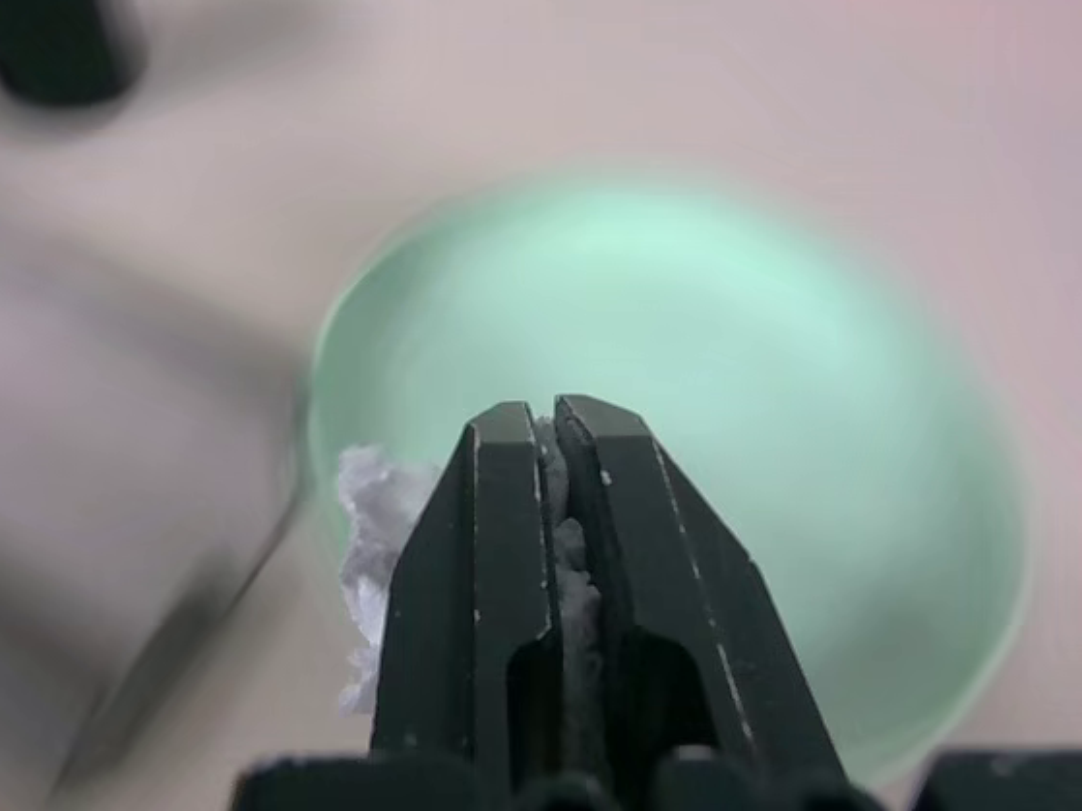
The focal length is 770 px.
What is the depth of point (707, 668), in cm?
6.0
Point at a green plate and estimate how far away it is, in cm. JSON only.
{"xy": [817, 413], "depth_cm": 23.3}
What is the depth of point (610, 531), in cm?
7.1
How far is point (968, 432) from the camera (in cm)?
22.1
